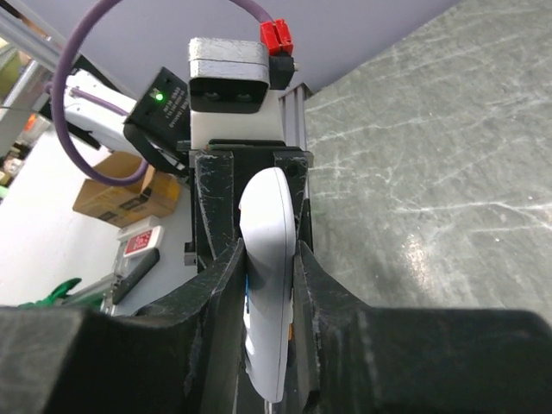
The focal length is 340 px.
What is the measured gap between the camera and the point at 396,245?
1.247 ft

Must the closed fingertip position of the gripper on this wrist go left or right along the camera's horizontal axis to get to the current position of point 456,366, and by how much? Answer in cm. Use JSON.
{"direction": "right", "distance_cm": 2.1}

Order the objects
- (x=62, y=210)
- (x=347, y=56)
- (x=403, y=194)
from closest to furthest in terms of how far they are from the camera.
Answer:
(x=403, y=194)
(x=347, y=56)
(x=62, y=210)

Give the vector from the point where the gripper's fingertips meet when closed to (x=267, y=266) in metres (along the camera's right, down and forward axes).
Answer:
(0.000, 0.005, -0.019)

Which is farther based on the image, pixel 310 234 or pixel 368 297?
pixel 368 297

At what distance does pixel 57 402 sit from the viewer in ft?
0.104

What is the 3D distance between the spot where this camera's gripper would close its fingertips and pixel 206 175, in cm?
6.7

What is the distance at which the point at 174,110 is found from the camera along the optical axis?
0.273m

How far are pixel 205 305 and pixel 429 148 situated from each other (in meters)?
0.400

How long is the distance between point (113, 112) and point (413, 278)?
387 millimetres

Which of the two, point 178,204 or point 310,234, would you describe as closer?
point 310,234

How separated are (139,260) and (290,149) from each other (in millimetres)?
644

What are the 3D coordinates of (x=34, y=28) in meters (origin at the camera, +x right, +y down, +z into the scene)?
(-0.451, -0.323, 0.612)

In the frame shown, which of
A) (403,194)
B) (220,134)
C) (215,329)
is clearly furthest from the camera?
(403,194)

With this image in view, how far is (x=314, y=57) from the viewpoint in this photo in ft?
2.044

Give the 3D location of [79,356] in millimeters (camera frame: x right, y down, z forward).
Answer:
(-21, 16, 35)

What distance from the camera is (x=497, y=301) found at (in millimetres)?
293

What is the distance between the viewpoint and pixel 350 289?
391mm

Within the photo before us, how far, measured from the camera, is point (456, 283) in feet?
1.052

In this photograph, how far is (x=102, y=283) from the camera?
2.560 feet

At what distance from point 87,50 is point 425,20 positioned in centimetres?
59.3

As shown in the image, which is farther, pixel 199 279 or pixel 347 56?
pixel 347 56

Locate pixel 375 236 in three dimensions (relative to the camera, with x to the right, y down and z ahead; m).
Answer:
(0.111, 0.037, 0.403)

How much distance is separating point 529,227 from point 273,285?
0.929 ft

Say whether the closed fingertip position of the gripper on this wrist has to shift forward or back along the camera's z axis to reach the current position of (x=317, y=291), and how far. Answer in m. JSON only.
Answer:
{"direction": "back", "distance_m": 0.062}

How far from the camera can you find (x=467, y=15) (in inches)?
18.83

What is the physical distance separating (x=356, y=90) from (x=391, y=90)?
0.228 ft
